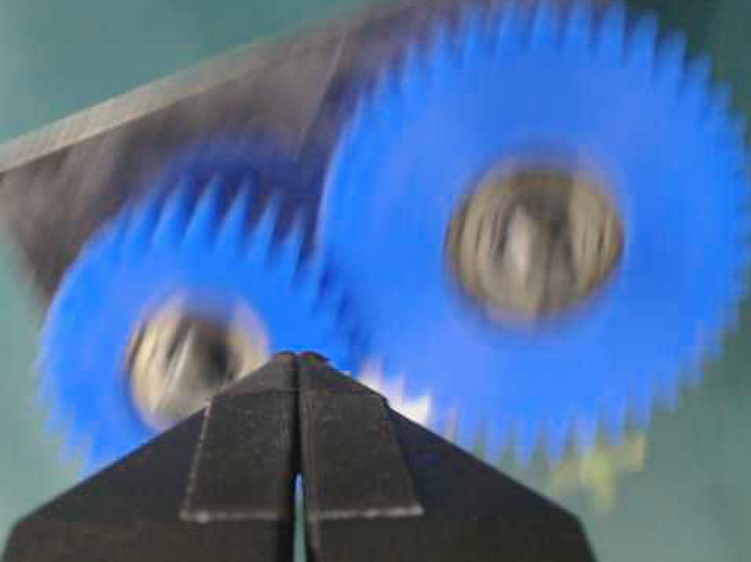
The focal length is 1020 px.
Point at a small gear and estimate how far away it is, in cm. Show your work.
Pixel: (184, 294)
Opposite edges: (38, 367), (312, 256)
Span in the image = √((312 − 38)² + (367 − 256)²) = 296 px
Physical span ≈ 6.1 cm
Distance from the camera = focal length × physical span / span in the image = 1020 × 6.1 / 296 = 21.0 cm
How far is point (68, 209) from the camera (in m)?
0.23
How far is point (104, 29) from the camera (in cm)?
24.0
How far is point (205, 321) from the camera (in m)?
0.20
